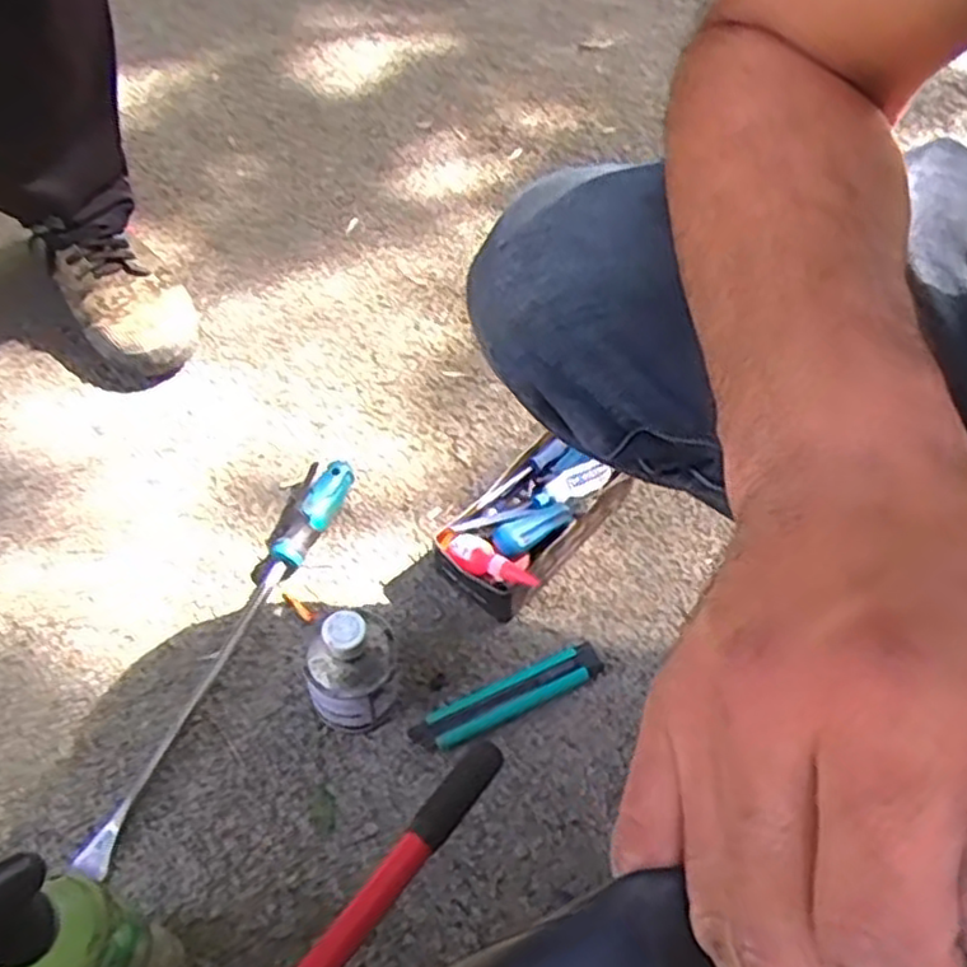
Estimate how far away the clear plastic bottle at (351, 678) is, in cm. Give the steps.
Edges: (351, 608), (351, 733)
Physical size ≈ 8.7 cm
Size in the image = 733 − 608 = 125 px
Focal length ≈ 850 px
Depth = focal length × physical size ÷ size in the image = 850 × 8.7 ÷ 125 = 59.2 cm
